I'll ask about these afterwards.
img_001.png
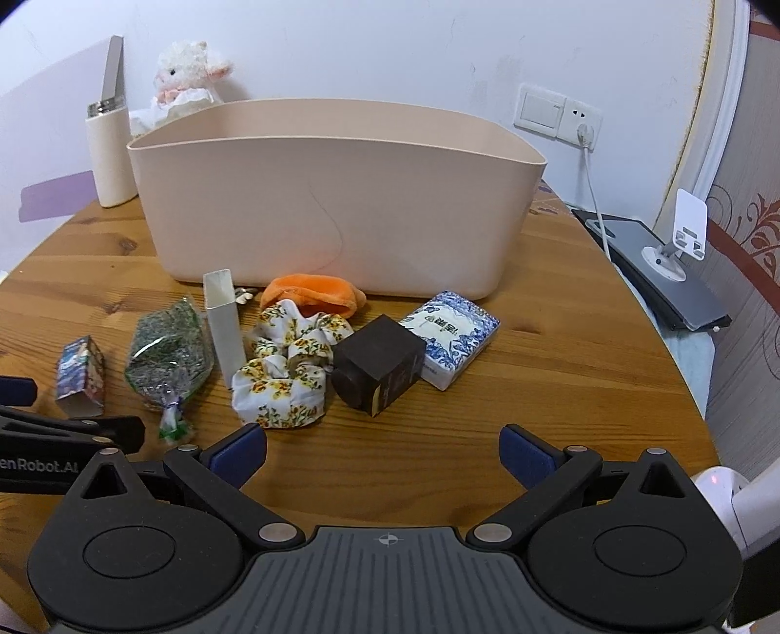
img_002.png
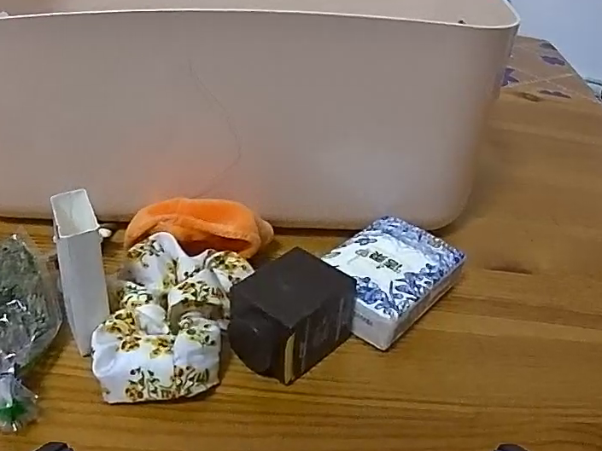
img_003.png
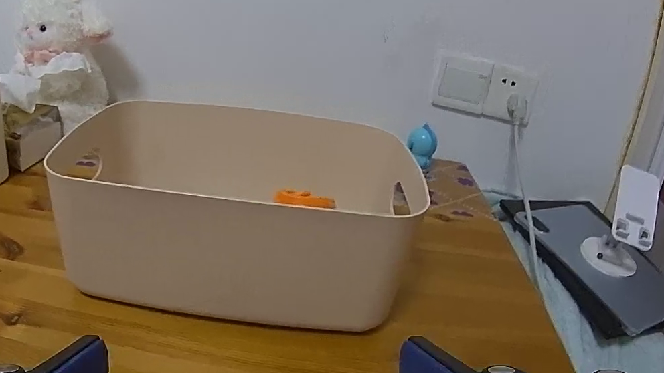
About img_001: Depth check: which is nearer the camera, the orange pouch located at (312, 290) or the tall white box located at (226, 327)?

That would be the tall white box.

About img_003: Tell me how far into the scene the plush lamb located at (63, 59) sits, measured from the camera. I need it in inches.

I'd estimate 25.2 inches.

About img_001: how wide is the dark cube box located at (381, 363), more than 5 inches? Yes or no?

No

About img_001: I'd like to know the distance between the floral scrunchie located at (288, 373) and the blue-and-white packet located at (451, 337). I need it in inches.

About 3.7 inches apart.

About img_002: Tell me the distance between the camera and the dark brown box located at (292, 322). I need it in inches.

That's 9.0 inches.

